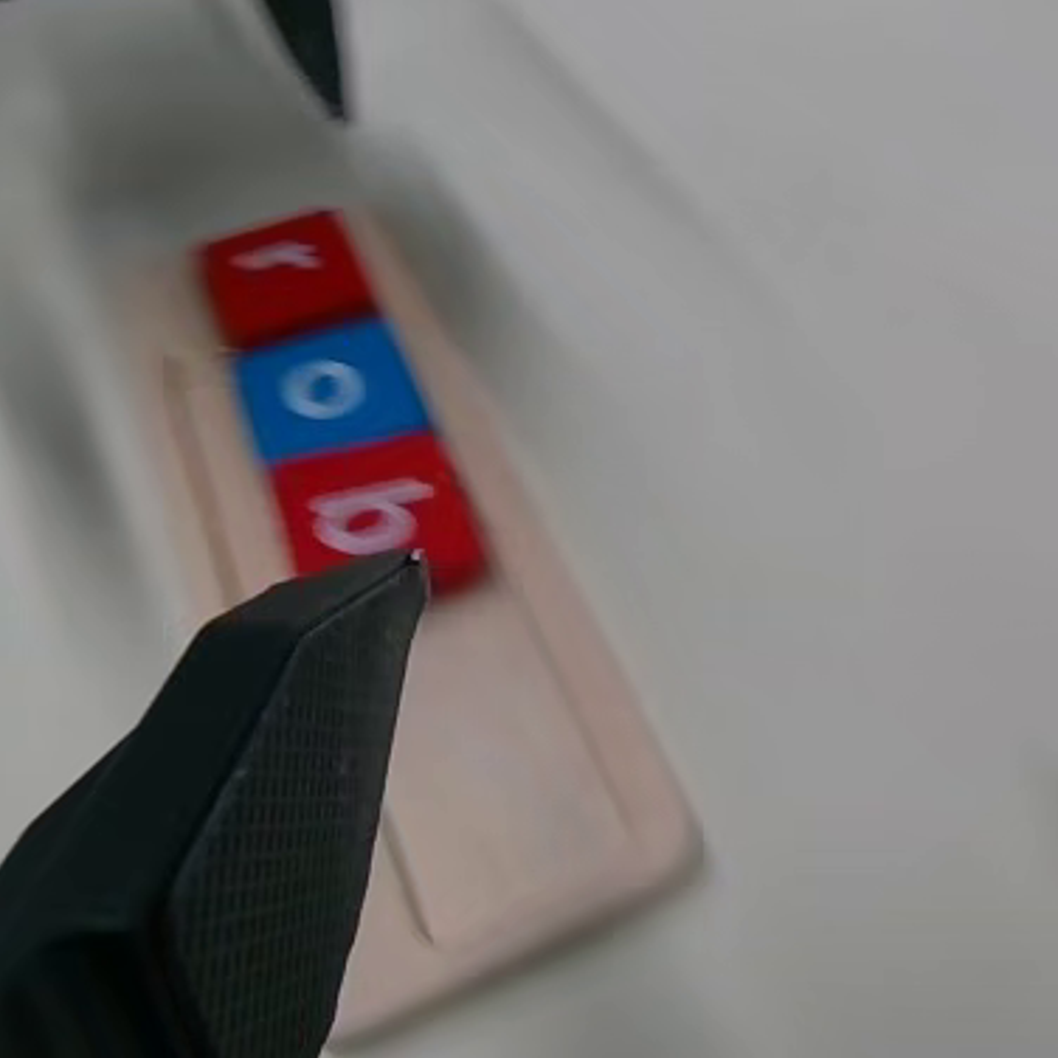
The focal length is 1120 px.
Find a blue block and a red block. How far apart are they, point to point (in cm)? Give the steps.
Blue block: at (330, 389), depth ~ 21.3 cm
Red block: at (288, 277), depth ~ 23.1 cm
Difference across the image ~ 2.9 cm
Depth difference = 23.1 - 21.3 = 1.8 cm
Distance = sqrt(difference across the image**2 + depth difference**2) = sqrt(2.9**2 + 1.8**2) = 3.4 cm
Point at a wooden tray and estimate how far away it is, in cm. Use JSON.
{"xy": [538, 820], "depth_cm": 17.4}
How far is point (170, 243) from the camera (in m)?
0.25
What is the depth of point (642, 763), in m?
0.18
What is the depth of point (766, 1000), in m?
0.16
